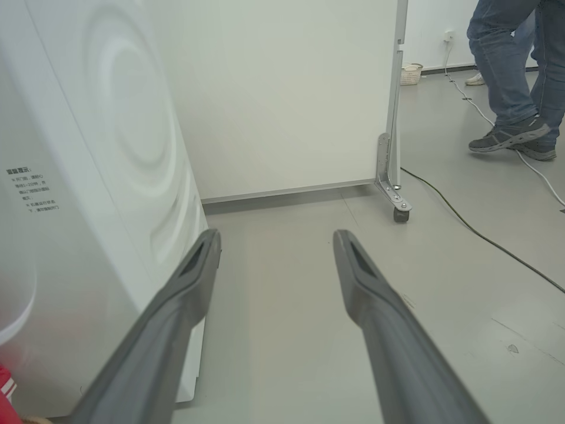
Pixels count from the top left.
Depth to pixel x=557, y=204, please.
Answer: around 93.7 cm
Depth to pixel x=275, y=175, please.
Answer: around 96.2 cm
Depth to pixel x=39, y=219, please.
Answer: around 27.1 cm
Depth to pixel x=78, y=162, please.
Answer: around 27.7 cm
Depth to pixel x=426, y=367, please.
Answer: around 6.0 cm
Depth to pixel x=311, y=277, please.
Answer: around 77.5 cm
